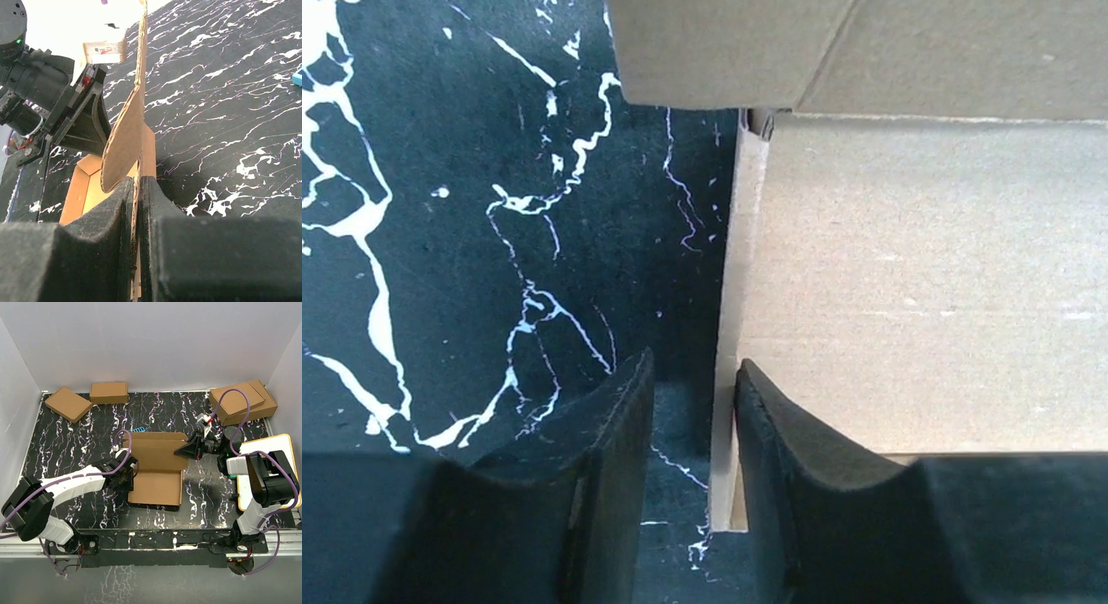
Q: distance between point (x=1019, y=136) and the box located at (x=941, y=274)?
4.3 centimetres.
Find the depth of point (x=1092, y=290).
16.2 centimetres.
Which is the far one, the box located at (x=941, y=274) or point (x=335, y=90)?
The box located at (x=941, y=274).
